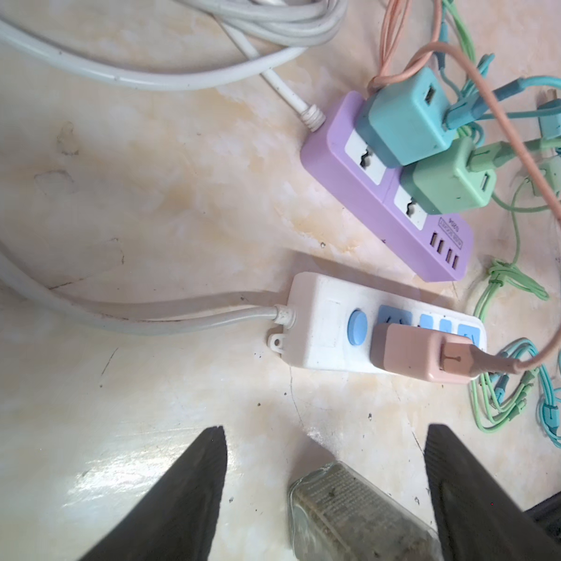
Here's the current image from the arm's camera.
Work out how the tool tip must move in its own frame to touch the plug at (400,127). right by 4.7 cm; up by 7.4 cm; forward by 13.3 cm
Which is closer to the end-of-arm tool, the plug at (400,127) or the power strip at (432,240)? the plug
